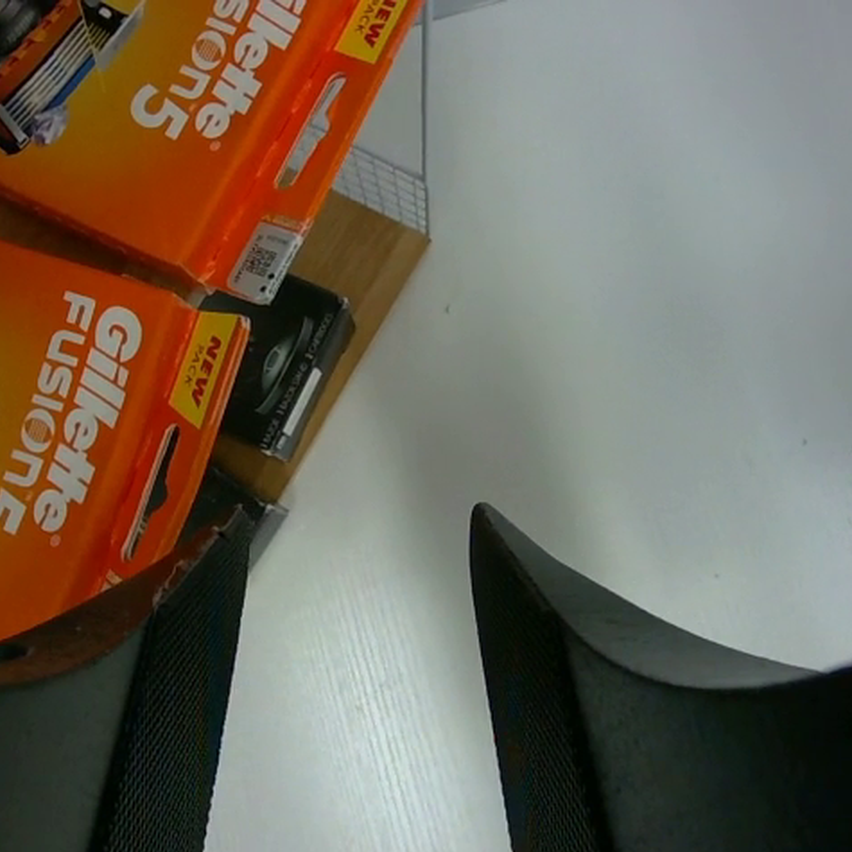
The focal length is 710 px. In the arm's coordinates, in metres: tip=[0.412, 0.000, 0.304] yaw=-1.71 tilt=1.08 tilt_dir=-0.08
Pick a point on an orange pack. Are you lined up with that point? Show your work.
Orange pack: at (0, 411)
Going straight down, the gripper lands at: (410, 554)
Error right in the picture ≈ -0.094 m
Error up in the picture ≈ 0.030 m
Picture right, in the arm's axes = (cos(yaw), sin(yaw)) = (cos(-1.71), sin(-1.71)) = (-0.139, -0.990)
Picture up, in the arm's axes = (-sin(yaw), cos(yaw)) = (0.990, -0.139)
Move = error right × picture right + error up × picture up = -0.094 × (-0.139, -0.990) + 0.030 × (0.990, -0.139) = (0.043, 0.089) m
New position = tip + move = (0.412, 0.000) + (0.043, 0.089) = (0.455, 0.089) m
Length of the move = √(0.043² + 0.089²) = 0.099 m
Lined up (within 0.02 m)? 0.099 ≥ 0.02, so no
